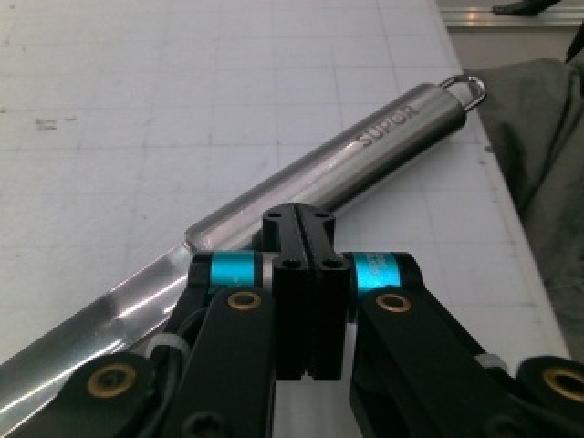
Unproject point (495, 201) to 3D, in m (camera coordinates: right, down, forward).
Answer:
(0.066, -0.006, 0.136)

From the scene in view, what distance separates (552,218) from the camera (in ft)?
0.776

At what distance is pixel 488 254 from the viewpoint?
12.6 centimetres

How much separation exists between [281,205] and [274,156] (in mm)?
47

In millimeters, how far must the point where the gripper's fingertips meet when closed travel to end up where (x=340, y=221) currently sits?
24

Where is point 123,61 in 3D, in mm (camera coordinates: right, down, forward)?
(-72, -68, 163)

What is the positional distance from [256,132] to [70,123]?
0.072 m

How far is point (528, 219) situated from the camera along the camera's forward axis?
0.793ft

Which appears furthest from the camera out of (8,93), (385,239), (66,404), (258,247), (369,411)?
(8,93)

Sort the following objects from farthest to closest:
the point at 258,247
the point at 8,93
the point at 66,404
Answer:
the point at 8,93 → the point at 258,247 → the point at 66,404

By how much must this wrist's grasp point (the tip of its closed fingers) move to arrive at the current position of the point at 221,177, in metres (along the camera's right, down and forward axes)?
(-0.024, -0.022, 0.022)

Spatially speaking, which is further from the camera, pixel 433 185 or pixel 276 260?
pixel 433 185

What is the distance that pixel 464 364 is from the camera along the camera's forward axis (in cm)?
5.7

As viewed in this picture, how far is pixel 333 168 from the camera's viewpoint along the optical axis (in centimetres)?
12.6

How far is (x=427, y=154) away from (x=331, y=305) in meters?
0.088

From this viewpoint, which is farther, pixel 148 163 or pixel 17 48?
pixel 17 48

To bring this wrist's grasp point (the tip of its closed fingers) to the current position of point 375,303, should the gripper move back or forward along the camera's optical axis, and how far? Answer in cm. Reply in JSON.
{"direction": "back", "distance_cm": 4.4}

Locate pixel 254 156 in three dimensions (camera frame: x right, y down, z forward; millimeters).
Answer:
(-14, -22, 141)

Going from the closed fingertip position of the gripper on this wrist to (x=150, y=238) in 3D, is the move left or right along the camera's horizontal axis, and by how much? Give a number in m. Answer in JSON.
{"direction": "left", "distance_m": 0.044}

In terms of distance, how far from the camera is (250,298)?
0.068 meters

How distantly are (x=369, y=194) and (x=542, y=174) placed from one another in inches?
6.95

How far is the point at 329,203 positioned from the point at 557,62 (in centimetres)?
26.7

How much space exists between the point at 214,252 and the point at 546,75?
296mm

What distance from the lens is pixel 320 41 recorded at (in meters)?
0.173

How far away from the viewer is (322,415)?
10.2 cm

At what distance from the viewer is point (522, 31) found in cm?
108.4
